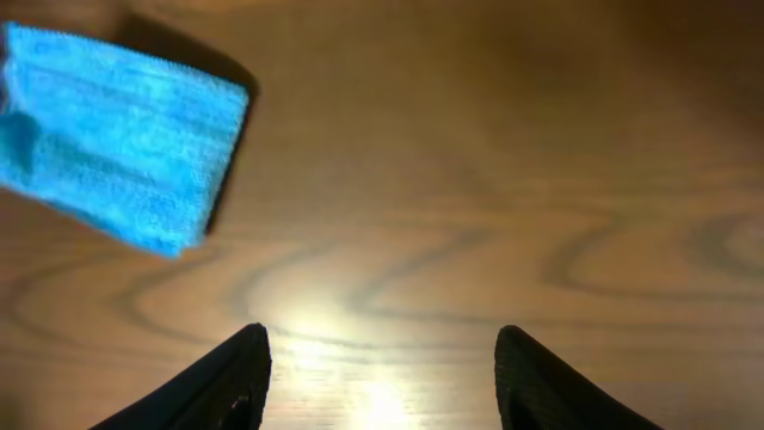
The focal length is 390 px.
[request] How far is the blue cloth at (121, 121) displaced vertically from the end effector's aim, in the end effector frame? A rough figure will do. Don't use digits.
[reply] twenty-one millimetres up
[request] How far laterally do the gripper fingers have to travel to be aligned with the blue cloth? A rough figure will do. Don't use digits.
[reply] one hundred seventy-three millimetres to the left
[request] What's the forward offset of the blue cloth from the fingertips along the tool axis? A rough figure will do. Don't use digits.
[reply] one hundred eighty-five millimetres
